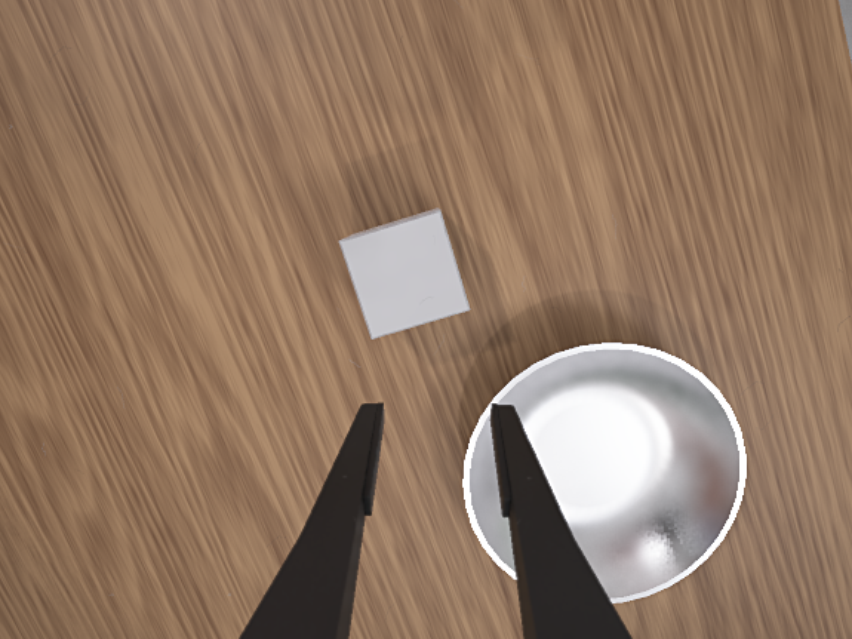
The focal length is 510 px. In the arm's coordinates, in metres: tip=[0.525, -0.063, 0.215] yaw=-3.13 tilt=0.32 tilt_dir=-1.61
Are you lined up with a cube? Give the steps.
Cube: at (405, 273)
Spot straight below the gripper: (433, 314)
Error right in the image ≈ -0.014 m
Error up in the image ≈ 0.028 m
Image right, in the arm's axes = (cos(yaw), sin(yaw)) = (cos(-3.13), sin(-3.13)) = (-1.000, -0.012)
Image up, in the arm's axes = (-sin(yaw), cos(yaw)) = (0.012, -1.000)
Move = error right * image right + error up * image up = -0.014 * (-1.000, -0.012) + 0.028 * (0.012, -1.000) = (0.014, -0.028) m
Target = tip + move = (0.525, -0.063) + (0.014, -0.028) = (0.539, -0.091) m
Distance to move = sqrt(0.014^2 + (-0.028)^2) = 0.031 m
Lined up (within 0.02 m)? 0.031 >= 0.02, so no
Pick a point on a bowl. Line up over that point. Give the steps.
Bowl: at (620, 463)
Spot straight below the gripper: (433, 314)
Error right in the image ≈ 0.103 m
Error up in the image ≈ -0.083 m
Image right, in the arm's axes = (cos(yaw), sin(yaw)) = (cos(-3.13), sin(-3.13)) = (-1.000, -0.012)
Image up, in the arm's axes = (-sin(yaw), cos(yaw)) = (0.012, -1.000)
Move = error right * image right + error up * image up = 0.103 * (-1.000, -0.012) + (-0.083) * (0.012, -1.000) = (-0.104, 0.082) m
Target = tip + move = (0.525, -0.063) + (-0.104, 0.082) = (0.421, 0.019) m
Distance to move = sqrt((-0.104)^2 + 0.082^2) = 0.132 m
Lined up to begin with (within 0.02 m)? 0.132 >= 0.02, so no
